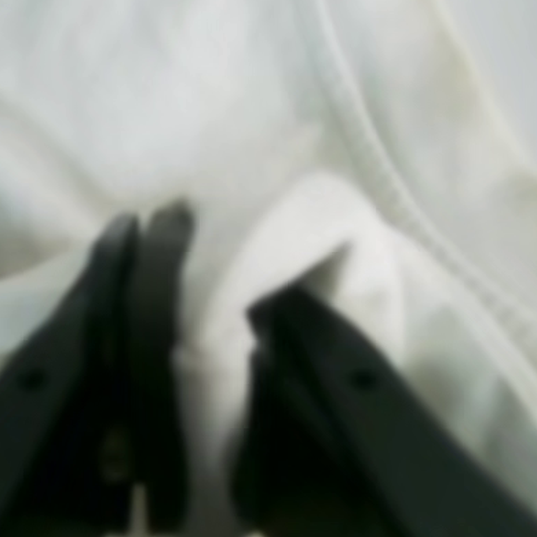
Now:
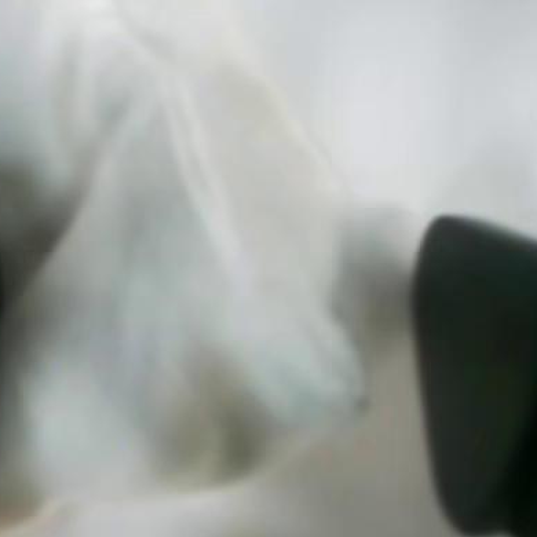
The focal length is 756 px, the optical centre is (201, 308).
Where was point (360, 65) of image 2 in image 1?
out of view
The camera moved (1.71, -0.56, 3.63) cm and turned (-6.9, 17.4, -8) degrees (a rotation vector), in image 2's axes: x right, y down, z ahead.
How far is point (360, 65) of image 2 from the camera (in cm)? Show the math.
In image 1: out of view, so can't triangulate
Depth ≈ 13.3 cm
